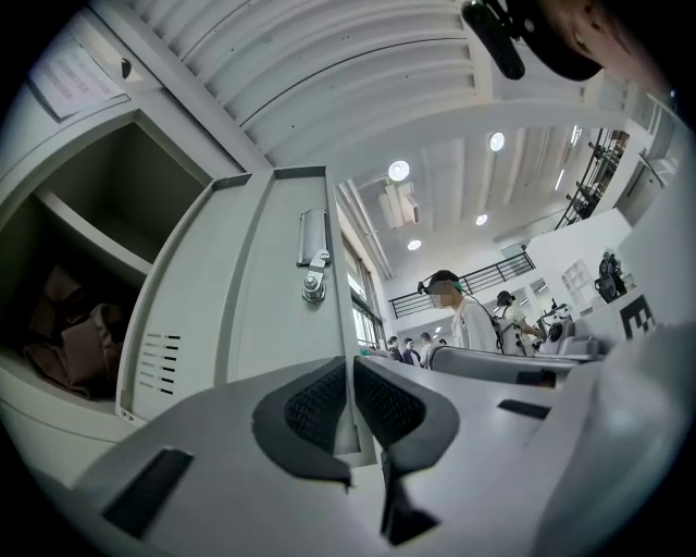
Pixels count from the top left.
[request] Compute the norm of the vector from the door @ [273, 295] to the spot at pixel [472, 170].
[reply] roughly 5.193 m
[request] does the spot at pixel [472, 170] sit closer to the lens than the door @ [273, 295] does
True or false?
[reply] false
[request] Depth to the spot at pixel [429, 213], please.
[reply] roughly 4.310 m
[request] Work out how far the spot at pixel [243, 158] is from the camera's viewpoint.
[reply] roughly 0.867 m
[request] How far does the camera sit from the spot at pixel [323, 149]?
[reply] roughly 1.032 m
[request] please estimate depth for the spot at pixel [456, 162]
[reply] roughly 3.055 m
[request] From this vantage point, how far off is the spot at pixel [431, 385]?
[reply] roughly 0.061 m
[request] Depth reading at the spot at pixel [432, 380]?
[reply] roughly 0.064 m
